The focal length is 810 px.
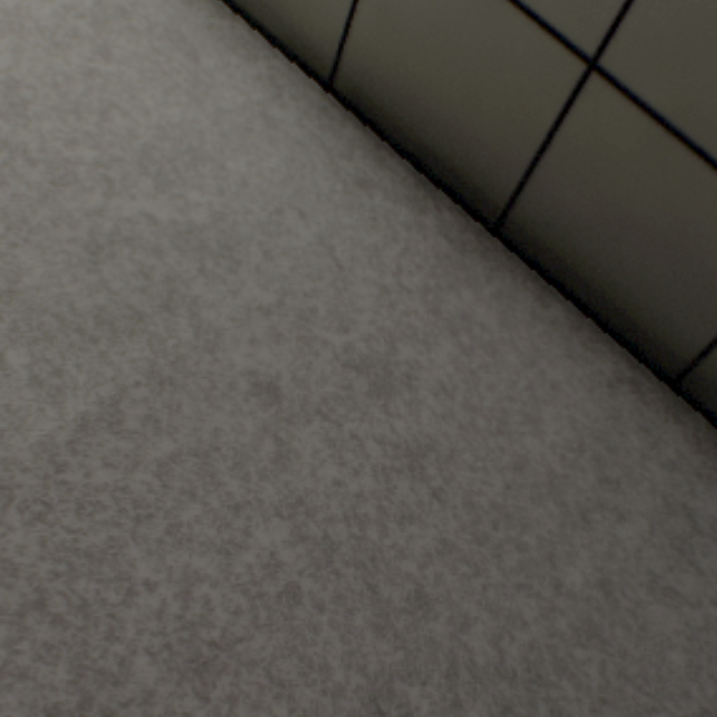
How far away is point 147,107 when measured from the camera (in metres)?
1.72

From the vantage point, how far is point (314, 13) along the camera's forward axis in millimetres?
1897

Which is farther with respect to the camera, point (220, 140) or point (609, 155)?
point (220, 140)

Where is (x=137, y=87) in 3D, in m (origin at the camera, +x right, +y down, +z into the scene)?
(-0.43, -0.51, 1.75)

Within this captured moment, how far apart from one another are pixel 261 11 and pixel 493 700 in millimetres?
1580

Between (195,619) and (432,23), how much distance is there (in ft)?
4.09

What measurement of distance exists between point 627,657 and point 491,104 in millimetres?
1094

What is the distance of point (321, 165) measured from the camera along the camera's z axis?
1788mm

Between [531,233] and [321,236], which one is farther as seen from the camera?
[531,233]

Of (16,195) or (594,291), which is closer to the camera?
(16,195)

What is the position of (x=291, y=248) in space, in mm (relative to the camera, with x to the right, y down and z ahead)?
(-124, -191, 1595)

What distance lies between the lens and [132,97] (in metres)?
1.72

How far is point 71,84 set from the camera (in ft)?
5.54

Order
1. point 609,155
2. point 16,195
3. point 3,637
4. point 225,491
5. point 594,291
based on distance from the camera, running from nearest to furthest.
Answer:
1. point 3,637
2. point 225,491
3. point 16,195
4. point 609,155
5. point 594,291

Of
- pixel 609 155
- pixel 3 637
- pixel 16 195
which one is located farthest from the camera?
pixel 609 155

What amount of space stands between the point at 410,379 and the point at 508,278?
0.41 meters

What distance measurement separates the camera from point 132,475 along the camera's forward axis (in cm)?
117

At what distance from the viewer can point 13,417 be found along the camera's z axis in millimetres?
1175

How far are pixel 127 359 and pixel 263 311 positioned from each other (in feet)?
0.88

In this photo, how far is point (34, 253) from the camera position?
139cm

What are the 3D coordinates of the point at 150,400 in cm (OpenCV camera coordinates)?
(-32, 7, 127)

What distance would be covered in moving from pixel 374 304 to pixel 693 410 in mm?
710

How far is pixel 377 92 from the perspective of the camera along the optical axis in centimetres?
187
